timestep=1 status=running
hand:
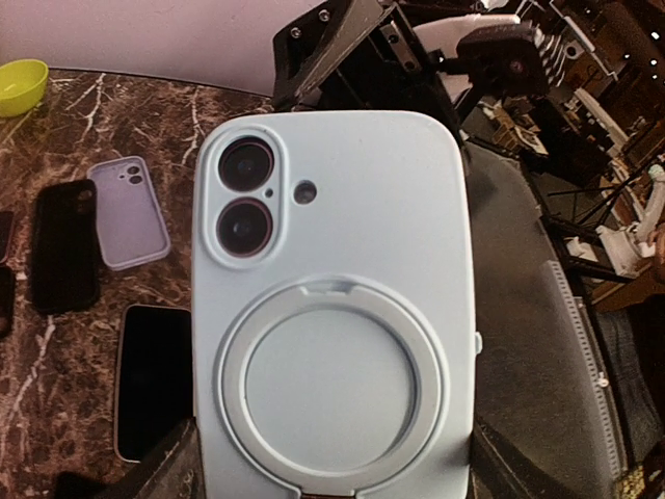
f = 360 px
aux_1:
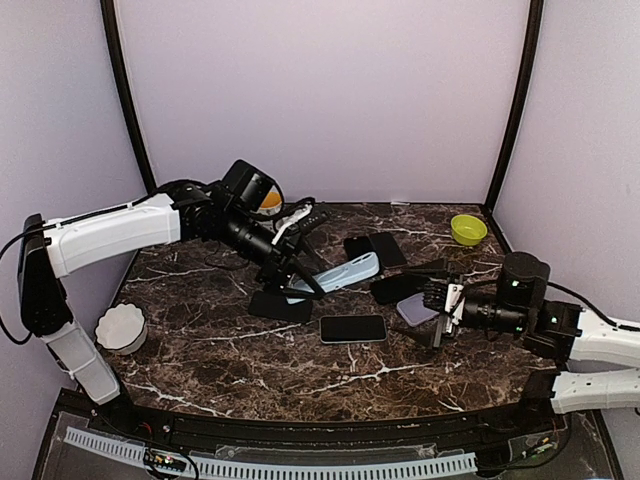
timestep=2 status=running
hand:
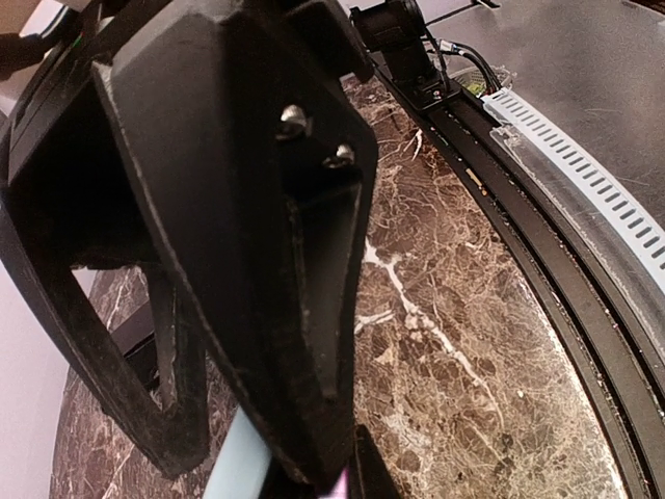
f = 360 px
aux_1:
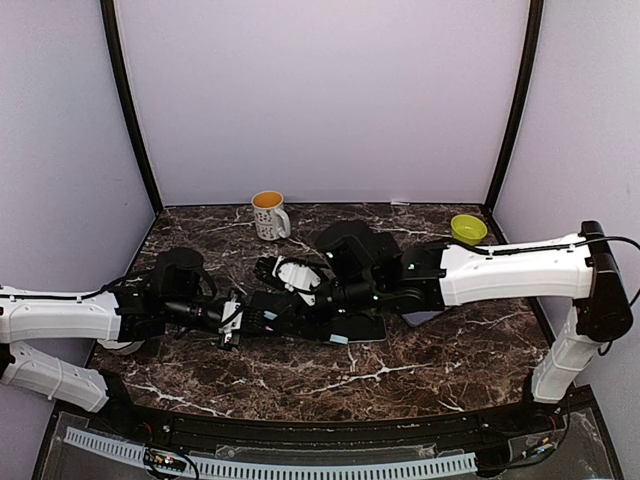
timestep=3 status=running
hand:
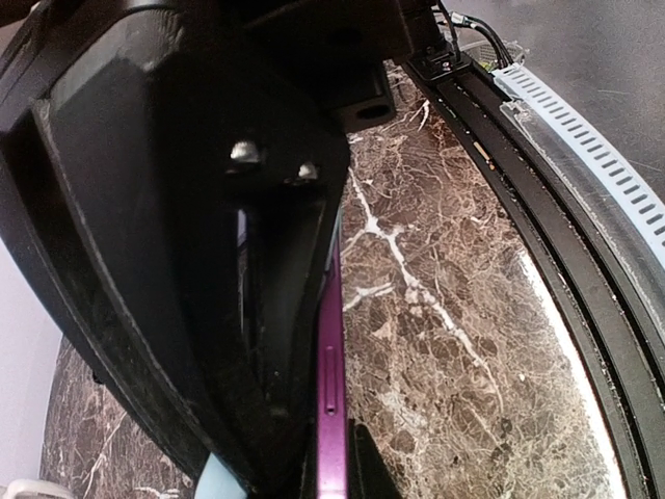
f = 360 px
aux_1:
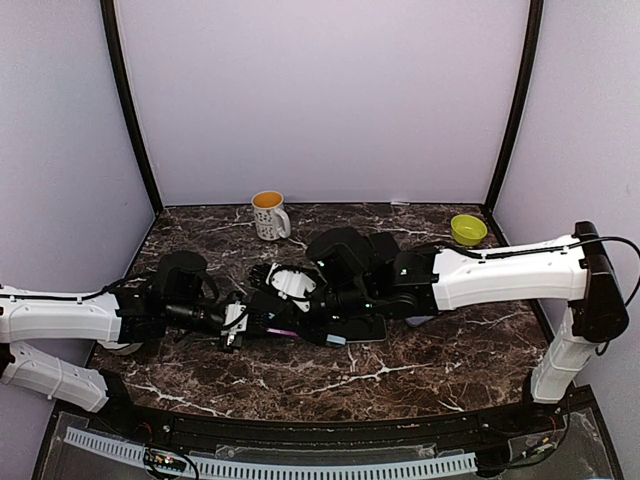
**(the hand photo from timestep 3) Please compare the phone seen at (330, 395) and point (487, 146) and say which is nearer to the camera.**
Pretty sure it's the phone seen at (330, 395).

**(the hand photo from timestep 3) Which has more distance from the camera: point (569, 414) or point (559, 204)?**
I think point (559, 204).

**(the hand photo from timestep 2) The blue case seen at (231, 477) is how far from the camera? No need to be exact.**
I'd say 6 centimeters.

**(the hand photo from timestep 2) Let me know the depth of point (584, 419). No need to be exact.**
17 centimeters.

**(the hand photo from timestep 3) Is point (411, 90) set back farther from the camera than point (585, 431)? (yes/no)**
yes

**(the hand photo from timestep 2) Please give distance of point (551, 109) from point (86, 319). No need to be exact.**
Close to 43 centimeters.

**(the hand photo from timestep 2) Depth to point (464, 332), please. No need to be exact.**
I'd estimate 25 centimeters.

